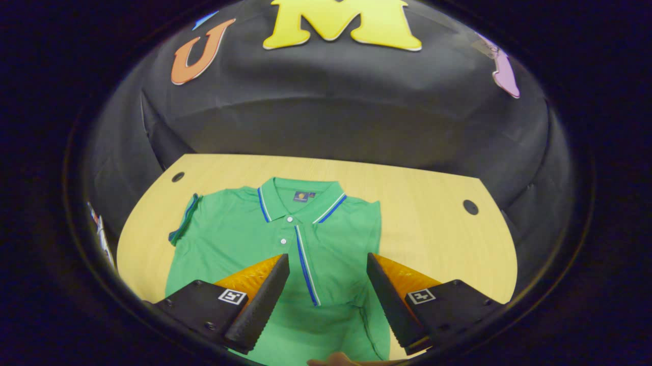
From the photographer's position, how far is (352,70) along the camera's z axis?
0.250 meters

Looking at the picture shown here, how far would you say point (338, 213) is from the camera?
0.969 ft

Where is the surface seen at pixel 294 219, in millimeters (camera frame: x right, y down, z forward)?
(-57, 64, 277)

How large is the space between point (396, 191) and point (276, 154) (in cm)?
33.4

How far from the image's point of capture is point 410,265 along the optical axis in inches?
8.08

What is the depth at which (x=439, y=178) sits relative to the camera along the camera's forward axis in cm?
37.7

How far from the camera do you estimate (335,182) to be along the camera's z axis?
0.345m

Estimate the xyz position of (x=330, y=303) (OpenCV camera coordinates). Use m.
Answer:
(0.005, 0.169, 0.159)

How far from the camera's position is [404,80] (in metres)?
0.242

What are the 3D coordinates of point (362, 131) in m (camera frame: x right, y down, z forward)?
(0.086, -0.148, 0.360)

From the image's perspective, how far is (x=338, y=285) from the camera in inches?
7.13

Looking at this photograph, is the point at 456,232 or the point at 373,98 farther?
the point at 373,98

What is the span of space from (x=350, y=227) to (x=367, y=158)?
0.761 ft

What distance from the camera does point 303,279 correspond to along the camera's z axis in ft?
0.623

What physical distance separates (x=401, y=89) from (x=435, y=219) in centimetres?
31.6

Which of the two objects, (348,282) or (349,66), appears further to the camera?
(349,66)

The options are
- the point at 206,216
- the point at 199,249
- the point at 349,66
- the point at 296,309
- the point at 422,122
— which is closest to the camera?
the point at 296,309

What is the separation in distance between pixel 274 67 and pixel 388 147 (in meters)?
0.354

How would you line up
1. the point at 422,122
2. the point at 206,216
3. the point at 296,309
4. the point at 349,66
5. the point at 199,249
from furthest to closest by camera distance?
1. the point at 422,122
2. the point at 206,216
3. the point at 349,66
4. the point at 199,249
5. the point at 296,309

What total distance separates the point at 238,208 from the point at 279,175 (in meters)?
0.132

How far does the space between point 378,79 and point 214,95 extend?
0.419 meters

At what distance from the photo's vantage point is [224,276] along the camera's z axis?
18.0cm

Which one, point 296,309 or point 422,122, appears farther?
point 422,122
